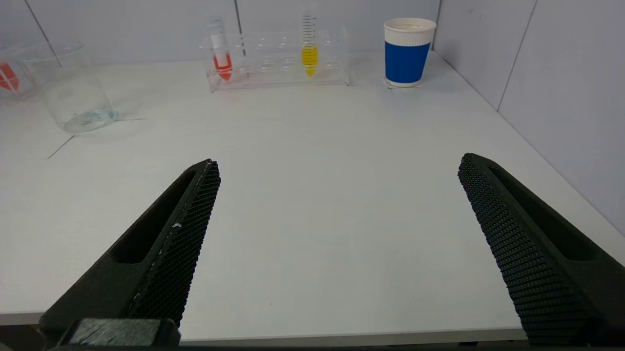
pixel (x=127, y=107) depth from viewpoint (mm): 506
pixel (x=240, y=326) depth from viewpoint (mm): 221
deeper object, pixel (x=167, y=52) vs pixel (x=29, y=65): pixel (x=167, y=52)
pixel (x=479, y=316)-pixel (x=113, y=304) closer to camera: pixel (x=113, y=304)
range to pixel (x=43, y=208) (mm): 326
